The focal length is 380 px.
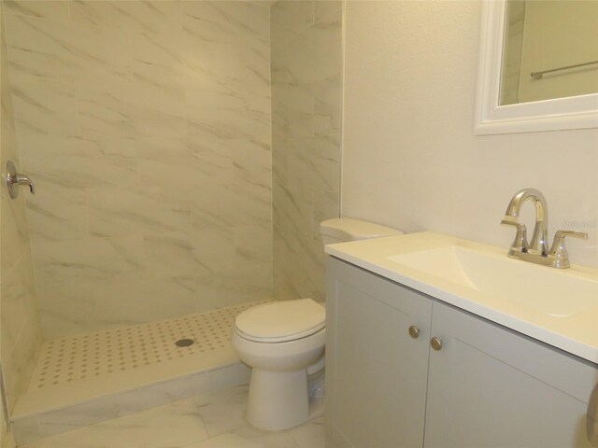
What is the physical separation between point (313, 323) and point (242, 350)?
31 cm

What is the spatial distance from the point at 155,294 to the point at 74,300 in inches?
17.9

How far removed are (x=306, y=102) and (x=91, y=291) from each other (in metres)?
1.71

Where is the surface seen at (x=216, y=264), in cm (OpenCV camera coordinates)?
(-57, 28, 265)

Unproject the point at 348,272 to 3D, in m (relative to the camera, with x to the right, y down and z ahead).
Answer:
(0.15, 0.15, 1.20)

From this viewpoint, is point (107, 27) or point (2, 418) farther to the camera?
point (107, 27)

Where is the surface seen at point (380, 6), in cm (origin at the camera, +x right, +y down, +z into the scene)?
(35, -94, 164)

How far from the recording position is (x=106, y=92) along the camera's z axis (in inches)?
85.6

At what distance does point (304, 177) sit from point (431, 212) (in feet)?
3.20

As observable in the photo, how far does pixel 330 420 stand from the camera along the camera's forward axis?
1.37 m

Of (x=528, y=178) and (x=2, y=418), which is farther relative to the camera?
(x=2, y=418)

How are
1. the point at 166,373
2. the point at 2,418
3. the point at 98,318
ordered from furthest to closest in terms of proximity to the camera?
1. the point at 98,318
2. the point at 166,373
3. the point at 2,418

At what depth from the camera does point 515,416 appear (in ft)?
2.52

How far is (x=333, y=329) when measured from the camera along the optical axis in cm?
130

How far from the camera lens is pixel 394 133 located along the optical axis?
5.38 ft

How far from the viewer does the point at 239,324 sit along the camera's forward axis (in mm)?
1617

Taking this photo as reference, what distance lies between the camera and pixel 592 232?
104 centimetres

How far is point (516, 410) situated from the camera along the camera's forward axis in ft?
2.51

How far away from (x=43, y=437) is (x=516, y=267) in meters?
1.95

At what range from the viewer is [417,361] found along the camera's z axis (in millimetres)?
983

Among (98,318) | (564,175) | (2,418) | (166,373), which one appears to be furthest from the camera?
(98,318)

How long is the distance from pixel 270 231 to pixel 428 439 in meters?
1.95

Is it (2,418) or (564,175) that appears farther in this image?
(2,418)
